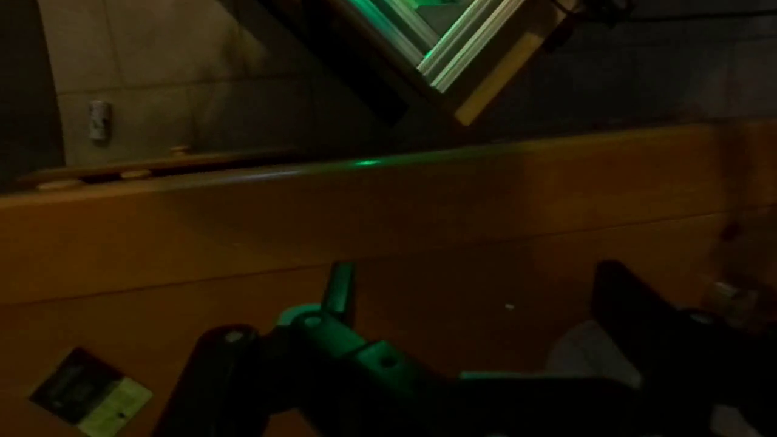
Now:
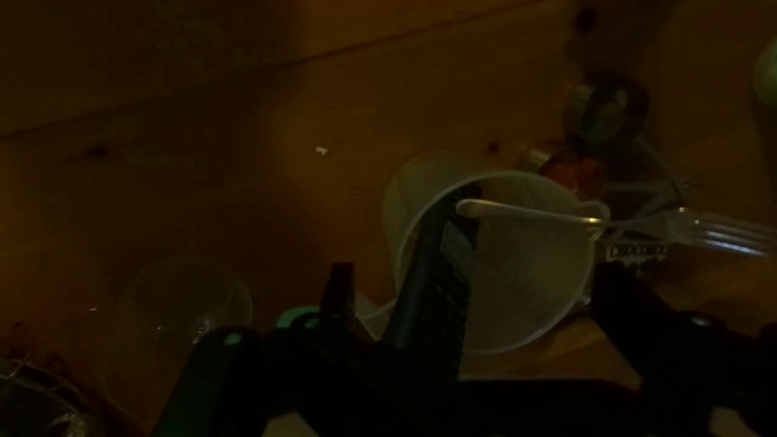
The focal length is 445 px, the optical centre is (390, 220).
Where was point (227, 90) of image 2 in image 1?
[453, 256]
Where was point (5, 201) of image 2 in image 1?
[267, 316]
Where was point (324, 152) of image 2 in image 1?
[511, 310]
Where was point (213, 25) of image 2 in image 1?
[457, 209]
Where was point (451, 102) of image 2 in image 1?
hidden
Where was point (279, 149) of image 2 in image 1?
[478, 304]
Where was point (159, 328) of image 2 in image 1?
out of view
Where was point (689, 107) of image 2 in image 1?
out of view
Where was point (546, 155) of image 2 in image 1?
hidden
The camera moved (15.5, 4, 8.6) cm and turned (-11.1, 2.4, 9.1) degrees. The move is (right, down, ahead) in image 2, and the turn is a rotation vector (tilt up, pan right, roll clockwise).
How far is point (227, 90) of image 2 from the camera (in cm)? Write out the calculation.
Same point in image 1: (453, 256)
Lens distortion: small
Corrected for the turn = (453, 256) rotated by (11.1, -2.4, -9.1) degrees = (432, 161)
Shift in x = 432 - 227 = 205 px
Pixels from centre = 432 - 390 = 42 px
Depth = (focal length × move right - pixels from centre × move ahead) / shift = (445 × 15.5 - 42 × 8.6) / 205 = (6897.5 - 361.2) / 205 = 6536.3 / 205 = 31.9 cm
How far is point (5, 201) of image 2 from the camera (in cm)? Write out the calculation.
Same point in image 1: (267, 316)
Lens distortion: small
Corrected for the turn = (267, 316) rotated by (11.1, -2.4, -9.1) degrees = (260, 249)
Shift in x = 260 - 5 = 255 px
Pixels from centre = 260 - 390 = -130 px
Depth = (focal length × move right - pixels from centre × move ahead) / shift = (445 × 15.5 - (-130) × 8.6) / 255 = (6897.5 - (-1118)) / 255 = 8015.5 / 255 = 31.4 cm
